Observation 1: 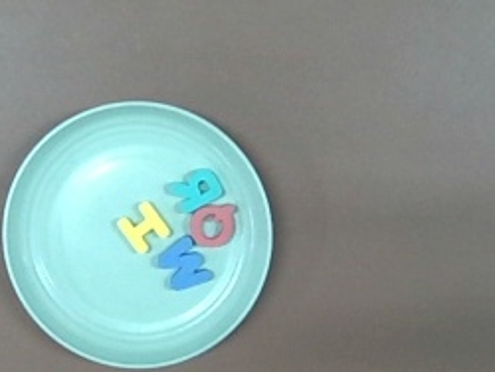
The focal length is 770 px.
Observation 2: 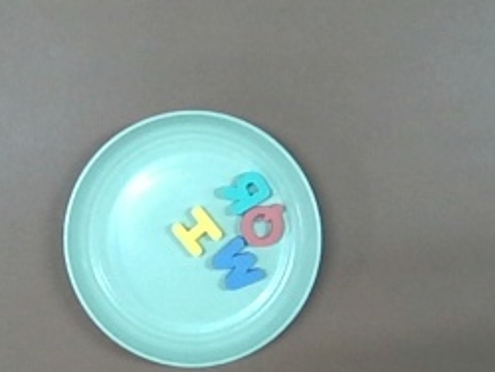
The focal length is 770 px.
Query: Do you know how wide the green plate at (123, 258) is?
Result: It's about 20.0 cm across.
